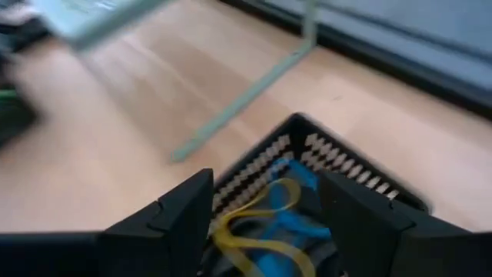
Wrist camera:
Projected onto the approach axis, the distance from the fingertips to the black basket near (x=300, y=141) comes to 10.4 cm.
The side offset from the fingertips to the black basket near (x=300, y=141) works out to 3.7 cm right.
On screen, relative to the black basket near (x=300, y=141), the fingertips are lower.
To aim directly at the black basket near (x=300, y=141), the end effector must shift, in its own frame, down.
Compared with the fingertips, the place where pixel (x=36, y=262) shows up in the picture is lower.
